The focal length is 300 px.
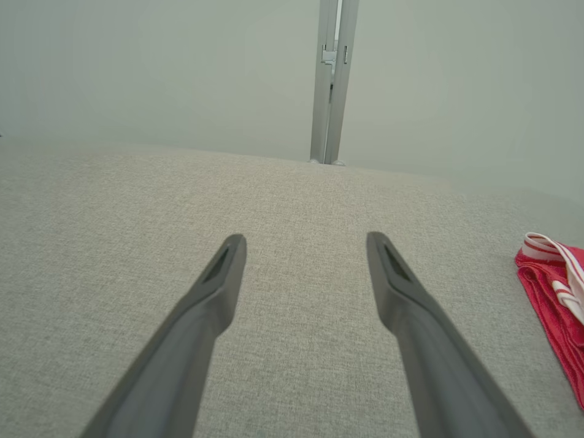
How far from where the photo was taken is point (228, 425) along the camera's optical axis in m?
0.17

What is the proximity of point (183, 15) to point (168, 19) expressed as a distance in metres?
0.04

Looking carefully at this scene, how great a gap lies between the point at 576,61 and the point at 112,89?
105.5 centimetres

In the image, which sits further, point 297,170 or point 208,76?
point 208,76

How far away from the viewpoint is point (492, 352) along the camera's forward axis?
0.664 ft

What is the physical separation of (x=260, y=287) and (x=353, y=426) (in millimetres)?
110

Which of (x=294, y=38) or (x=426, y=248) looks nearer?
(x=426, y=248)

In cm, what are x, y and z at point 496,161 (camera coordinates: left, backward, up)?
(-48.9, -71.3, 13.7)

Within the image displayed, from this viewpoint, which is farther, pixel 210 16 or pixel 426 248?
pixel 210 16

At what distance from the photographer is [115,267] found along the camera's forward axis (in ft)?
0.81

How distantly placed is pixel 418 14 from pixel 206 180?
21.49 inches

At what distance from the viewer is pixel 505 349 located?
0.20 meters

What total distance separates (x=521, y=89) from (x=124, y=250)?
789 mm

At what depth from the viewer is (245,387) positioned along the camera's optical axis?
179 millimetres

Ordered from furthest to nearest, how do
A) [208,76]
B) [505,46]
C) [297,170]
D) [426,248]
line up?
[208,76] > [505,46] > [297,170] > [426,248]

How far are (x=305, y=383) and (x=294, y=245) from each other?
0.397 feet

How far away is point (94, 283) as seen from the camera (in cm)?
23.4

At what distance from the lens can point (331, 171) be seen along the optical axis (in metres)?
0.44

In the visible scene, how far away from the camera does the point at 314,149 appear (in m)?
0.78

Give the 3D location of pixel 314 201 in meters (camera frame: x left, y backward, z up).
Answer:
(-0.025, -0.345, 0.020)

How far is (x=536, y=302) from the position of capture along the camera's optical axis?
0.24m

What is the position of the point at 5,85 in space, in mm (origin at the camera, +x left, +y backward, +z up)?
(796, -804, 371)

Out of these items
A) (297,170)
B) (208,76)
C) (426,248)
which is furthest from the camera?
(208,76)
